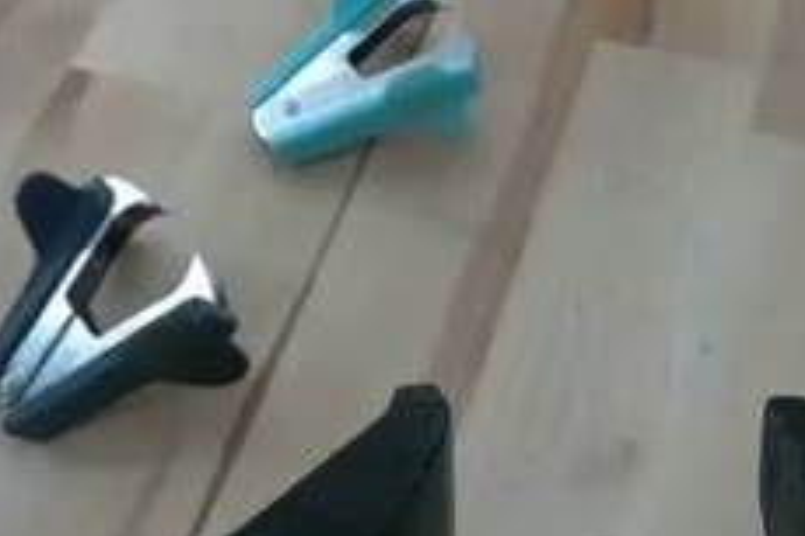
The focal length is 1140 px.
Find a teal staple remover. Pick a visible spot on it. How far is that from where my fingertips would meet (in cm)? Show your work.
Where the fingertips would meet: pixel (612, 443), depth ≈ 11.0 cm
Teal staple remover: pixel (344, 96), depth ≈ 26.6 cm
Forward = object depth - fingertip depth = 26.6 - 11.0 = 15.6 cm
Right of the fingertips ≈ -4.8 cm
Down from the fingertips ≈ -5.4 cm
Straight-line distance = √(forward² + right² + down²) = √(15.6² + (-4.8)² + (-5.4)²) = 17.2 cm
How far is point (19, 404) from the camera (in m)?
0.232
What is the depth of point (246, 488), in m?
0.233
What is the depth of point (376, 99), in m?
0.264
